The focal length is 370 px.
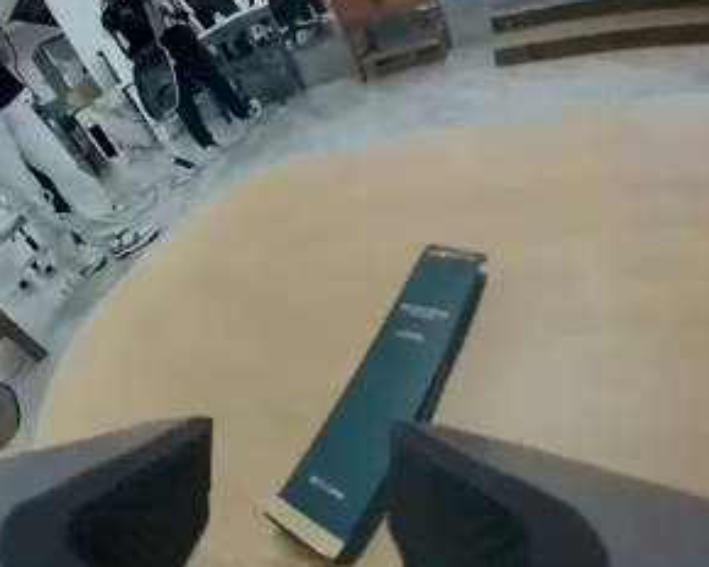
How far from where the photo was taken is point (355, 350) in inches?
9.29

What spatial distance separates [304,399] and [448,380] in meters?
0.086

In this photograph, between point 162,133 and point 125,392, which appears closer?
point 125,392

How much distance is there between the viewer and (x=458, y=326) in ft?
0.657

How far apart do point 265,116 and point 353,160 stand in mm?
2505

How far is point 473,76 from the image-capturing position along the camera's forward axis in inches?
67.64

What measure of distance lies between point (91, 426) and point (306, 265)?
23.4 cm

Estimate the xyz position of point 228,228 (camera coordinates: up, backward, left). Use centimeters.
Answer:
(6.5, -41.9, 14.9)

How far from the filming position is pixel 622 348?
0.572 feet

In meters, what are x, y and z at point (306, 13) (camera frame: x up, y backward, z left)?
(2.591, -2.991, 0.390)

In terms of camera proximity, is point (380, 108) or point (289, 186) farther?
point (380, 108)

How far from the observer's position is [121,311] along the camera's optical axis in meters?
0.372

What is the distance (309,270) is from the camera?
31.0cm

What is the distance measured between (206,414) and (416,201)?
24.1 centimetres

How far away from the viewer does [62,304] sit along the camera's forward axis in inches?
59.95

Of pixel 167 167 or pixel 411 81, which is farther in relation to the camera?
pixel 167 167

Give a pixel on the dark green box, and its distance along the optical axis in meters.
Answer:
[392, 389], 0.185 meters

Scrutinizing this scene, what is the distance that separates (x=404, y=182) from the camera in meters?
0.350
